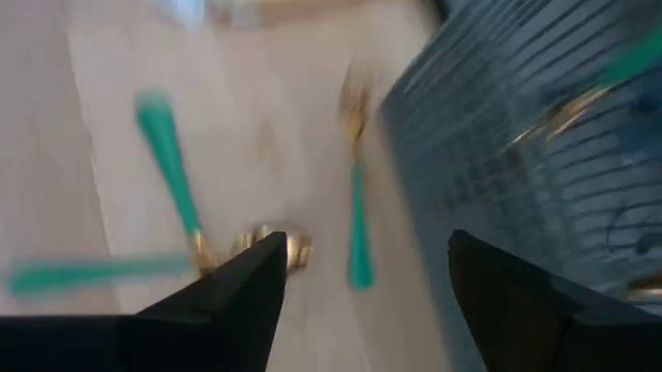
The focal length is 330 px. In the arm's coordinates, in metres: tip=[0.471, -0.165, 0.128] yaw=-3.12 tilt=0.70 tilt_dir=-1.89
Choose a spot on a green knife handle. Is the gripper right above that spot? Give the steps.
Green knife handle: pixel (155, 117)
Going straight down, the gripper lands at: (295, 268)
Gap right in the picture: about -0.103 m
Gap up in the picture: about 0.099 m
Picture right, in the arm's axes = (cos(yaw), sin(yaw)) = (cos(-3.12), sin(-3.12)) = (-1.000, -0.022)
Picture up, in the arm's axes = (-sin(yaw), cos(yaw)) = (0.022, -1.000)
Move = gap right * picture right + gap up * picture up = -0.103 * (-1.000, -0.022) + 0.099 * (0.022, -1.000) = (0.105, -0.097) m
Goal = tip + move = (0.471, -0.165) + (0.105, -0.097) = (0.576, -0.262) m
Distance to move = sqrt(0.105^2 + (-0.097)^2) = 0.143 m
Lined up (within 0.02 m)? 0.143 >= 0.02, so no
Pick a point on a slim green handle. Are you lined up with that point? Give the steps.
Slim green handle: pixel (362, 278)
Going straight down, the gripper lands at: (295, 268)
Gap right in the picture: about 0.051 m
Gap up in the picture: about -0.007 m
Picture right, in the arm's axes = (cos(yaw), sin(yaw)) = (cos(-3.12), sin(-3.12)) = (-1.000, -0.022)
Picture up, in the arm's axes = (-sin(yaw), cos(yaw)) = (0.022, -1.000)
Move = gap right * picture right + gap up * picture up = 0.051 * (-1.000, -0.022) + (-0.007) * (0.022, -1.000) = (-0.051, 0.006) m
Goal = tip + move = (0.471, -0.165) + (-0.051, 0.006) = (0.420, -0.159) m
Distance to move = sqrt((-0.051)^2 + 0.006^2) = 0.051 m
Lined up (within 0.02 m)? 0.051 >= 0.02, so no
